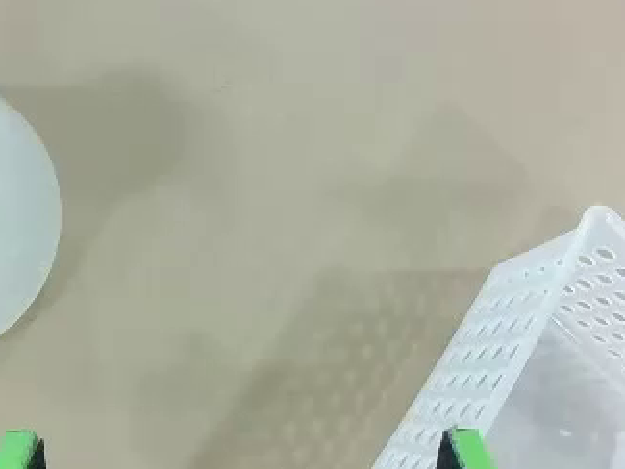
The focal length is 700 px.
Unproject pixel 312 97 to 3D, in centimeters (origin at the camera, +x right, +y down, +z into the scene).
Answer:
(0.1, -5.8, 28.9)

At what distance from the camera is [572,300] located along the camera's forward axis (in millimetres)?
298

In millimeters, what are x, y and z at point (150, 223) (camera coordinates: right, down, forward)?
(-61, -4, 261)

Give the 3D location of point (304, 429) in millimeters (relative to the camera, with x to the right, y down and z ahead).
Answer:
(-2, 76, 266)

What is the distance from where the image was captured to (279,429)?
0.864ft

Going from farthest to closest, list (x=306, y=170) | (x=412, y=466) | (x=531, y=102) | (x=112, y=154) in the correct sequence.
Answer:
(x=531, y=102), (x=306, y=170), (x=112, y=154), (x=412, y=466)

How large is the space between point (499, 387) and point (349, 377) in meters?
0.08

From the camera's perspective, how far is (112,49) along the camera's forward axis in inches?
10.48

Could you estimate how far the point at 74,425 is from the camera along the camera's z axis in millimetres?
241

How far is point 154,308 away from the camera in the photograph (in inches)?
10.09

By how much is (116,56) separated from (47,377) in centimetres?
13.0

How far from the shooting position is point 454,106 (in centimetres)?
30.9

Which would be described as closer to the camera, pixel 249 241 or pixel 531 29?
pixel 249 241

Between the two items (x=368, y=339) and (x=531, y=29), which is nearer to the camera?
(x=368, y=339)

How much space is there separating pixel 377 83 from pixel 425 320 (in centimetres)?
10.3

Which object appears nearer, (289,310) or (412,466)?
(412,466)

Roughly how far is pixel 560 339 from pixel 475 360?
0.08 metres

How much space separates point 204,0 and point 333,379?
6.52 inches

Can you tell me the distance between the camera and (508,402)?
0.965 ft

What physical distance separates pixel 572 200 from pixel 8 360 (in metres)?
0.26

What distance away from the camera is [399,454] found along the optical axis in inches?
10.06

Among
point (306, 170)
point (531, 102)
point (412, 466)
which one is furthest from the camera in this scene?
point (531, 102)

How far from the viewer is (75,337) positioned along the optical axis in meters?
0.25
